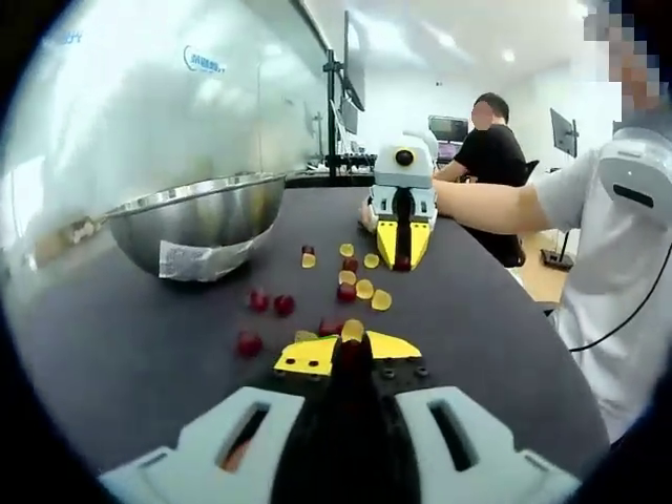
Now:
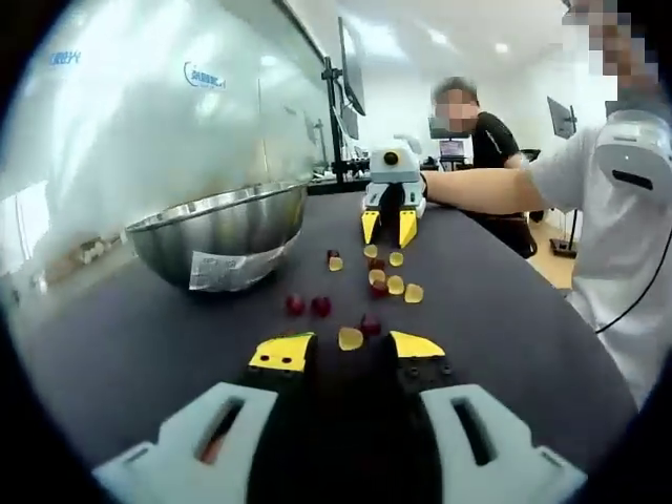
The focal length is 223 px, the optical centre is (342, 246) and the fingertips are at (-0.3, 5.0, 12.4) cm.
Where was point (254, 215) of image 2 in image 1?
[227, 206]
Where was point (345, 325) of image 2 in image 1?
[303, 327]
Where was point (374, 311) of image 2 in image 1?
[340, 313]
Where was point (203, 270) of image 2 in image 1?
[170, 259]
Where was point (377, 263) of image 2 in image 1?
[350, 263]
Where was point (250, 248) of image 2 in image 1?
[220, 239]
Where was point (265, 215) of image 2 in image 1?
[237, 207]
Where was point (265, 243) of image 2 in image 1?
[235, 235]
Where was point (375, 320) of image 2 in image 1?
[337, 324]
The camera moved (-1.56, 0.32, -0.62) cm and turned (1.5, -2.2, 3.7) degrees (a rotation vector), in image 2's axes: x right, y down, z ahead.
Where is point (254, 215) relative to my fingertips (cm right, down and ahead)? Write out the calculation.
Same point in image 1: (227, 206)
Lens distortion: too large to triangulate
Depth ≈ 14.7 cm
Right of the camera ≈ -6.2 cm
Down from the camera ≈ -2.2 cm
Offset = (right, down, depth) - fingertips = (-6.2, -2.2, 14.7) - (-0.3, 5.0, 12.4) = (-5.9, -7.2, 2.3) cm
Would closing now pinch that exact spot? no
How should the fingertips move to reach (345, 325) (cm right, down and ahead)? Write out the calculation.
Same point in image 1: (303, 327)
Lens distortion: too large to triangulate
Depth ≈ 15.1 cm
Right of the camera ≈ 0.2 cm
Down from the camera ≈ 5.5 cm
Offset = (right, down, depth) - fingertips = (0.2, 5.5, 15.1) - (-0.3, 5.0, 12.4) = (0.5, 0.5, 2.7) cm
Would closing now pinch that exact spot? no
